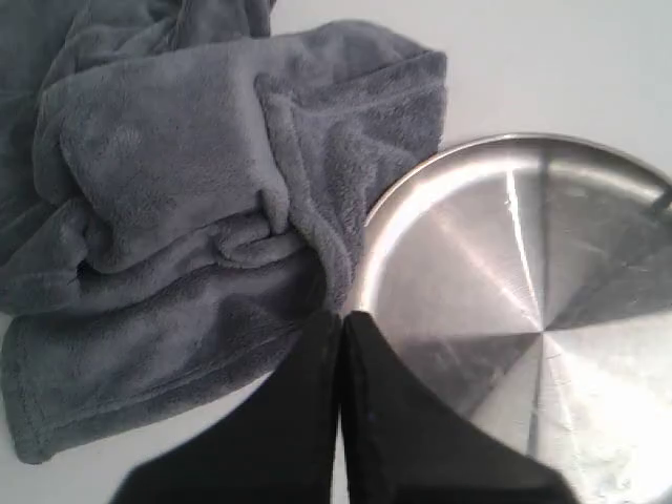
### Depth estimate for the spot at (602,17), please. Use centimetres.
39.6

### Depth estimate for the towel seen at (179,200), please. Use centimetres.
27.4

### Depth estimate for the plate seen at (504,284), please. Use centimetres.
33.4

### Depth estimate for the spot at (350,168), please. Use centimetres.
32.4

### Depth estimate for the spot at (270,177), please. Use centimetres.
29.2

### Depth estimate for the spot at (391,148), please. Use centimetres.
34.2

